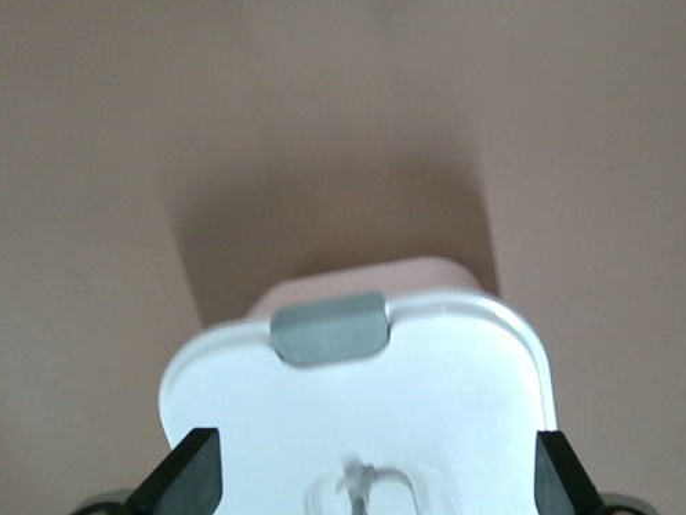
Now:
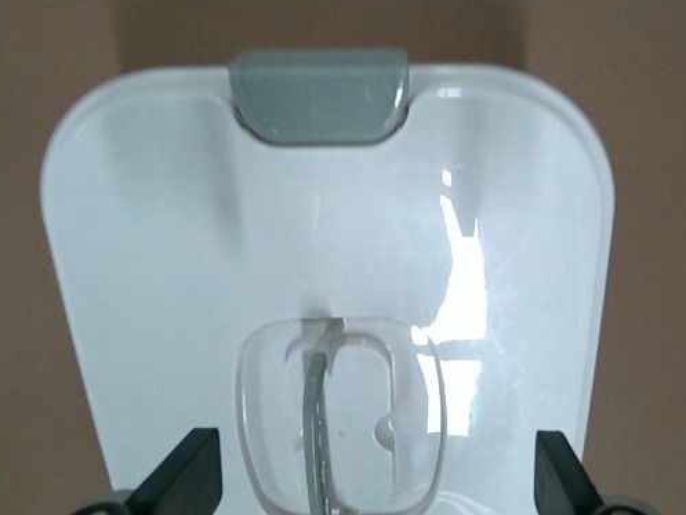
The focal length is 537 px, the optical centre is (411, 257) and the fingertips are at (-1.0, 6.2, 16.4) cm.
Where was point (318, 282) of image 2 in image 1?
[349, 444]
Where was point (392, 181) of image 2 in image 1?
[387, 376]
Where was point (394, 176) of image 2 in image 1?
[388, 372]
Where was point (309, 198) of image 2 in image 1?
[333, 395]
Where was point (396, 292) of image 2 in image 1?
[405, 443]
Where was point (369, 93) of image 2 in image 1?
[360, 325]
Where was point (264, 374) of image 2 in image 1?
[324, 507]
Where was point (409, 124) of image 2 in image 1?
[392, 340]
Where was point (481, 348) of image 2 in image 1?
[472, 471]
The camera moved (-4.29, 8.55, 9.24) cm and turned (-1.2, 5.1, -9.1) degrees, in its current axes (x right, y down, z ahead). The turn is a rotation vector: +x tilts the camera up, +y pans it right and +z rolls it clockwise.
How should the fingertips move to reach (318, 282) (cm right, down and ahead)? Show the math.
Same point in image 1: (349, 444)
Lens distortion: small
With the camera's turn undone = (349, 444) rotated by (1.2, -5.1, 9.1) degrees = (272, 418)
Disparity in y = 418 - 282 = 136 px
Pixels from centre = 418 - 257 = 161 px
Depth = (focal length × move down - pixels from centre × move ahead) / disparity = (537 × 8.55 - 161 × 9.24) / 136 = (4591.35 - 1487.64) / 136 = 3103.71 / 136 = 22.8 cm
Right of the camera = (x - centre x) × depth / focal length = (318 - 411) × 22.8 / 537 = -3.9 cm
Down from the camera = (y - centre y) × depth / focal length = (282 - 257) × 22.8 / 537 = 1.1 cm
From the fingertips = (right, down, depth) - fingertips = (-3.9, 1.1, 22.8) - (-1.0, 6.2, 16.4) = (-2.9, -5.1, 6.4) cm
Would closing now pinch that exact spot? no
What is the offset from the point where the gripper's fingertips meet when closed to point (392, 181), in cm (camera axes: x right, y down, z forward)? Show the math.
Same point in image 1: (387, 376)
Lens distortion: small
With the camera's turn undone = (387, 376) rotated by (1.2, -5.1, 9.1) degrees = (321, 356)
Disparity in y = 356 - 181 = 175 px
Pixels from centre = 356 - 257 = 99 px
Depth = (focal length × move down - pixels from centre × move ahead) / disparity = (537 × 8.55 - 99 × 9.24) / 175 = (4591.35 - 914.76) / 175 = 3676.59 / 175 = 21.0 cm
Right of the camera = (x - centre x) × depth / focal length = (392 - 411) × 21.0 / 537 = -0.7 cm
Down from the camera = (y - centre y) × depth / focal length = (181 - 257) × 21.0 / 537 = -3.0 cm
From the fingertips = (right, down, depth) - fingertips = (-0.7, -3.0, 21.0) - (-1.0, 6.2, 16.4) = (0.3, -9.2, 4.6) cm
Would closing now pinch that exact spot? no
